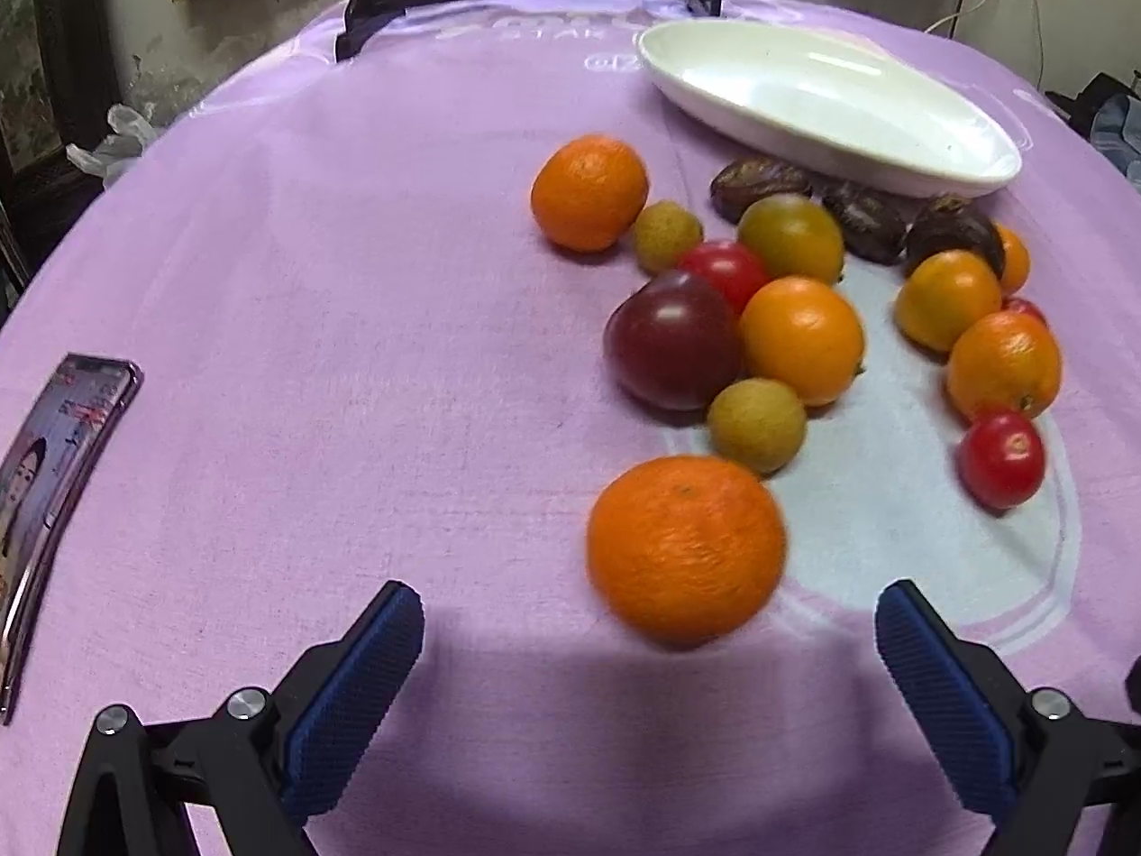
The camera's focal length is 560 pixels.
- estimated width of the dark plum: 38 mm
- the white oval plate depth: 321 mm
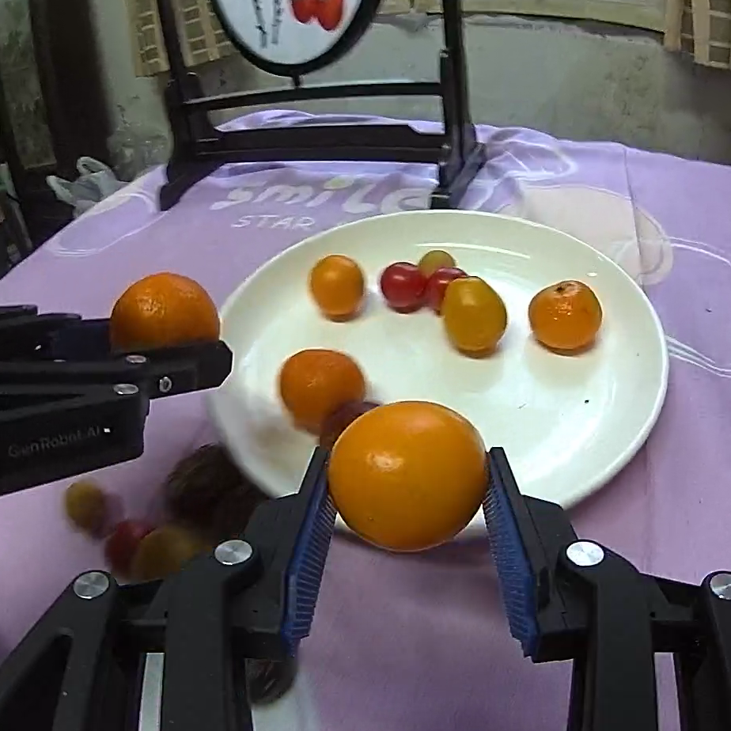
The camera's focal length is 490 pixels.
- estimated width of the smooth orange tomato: 37 mm
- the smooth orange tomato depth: 103 mm
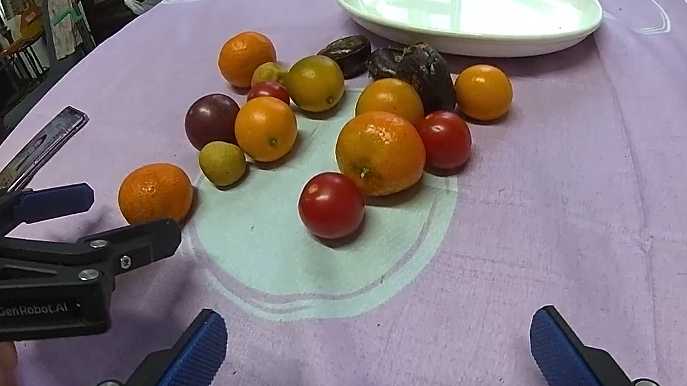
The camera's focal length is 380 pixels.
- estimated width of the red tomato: 31 mm
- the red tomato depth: 161 mm
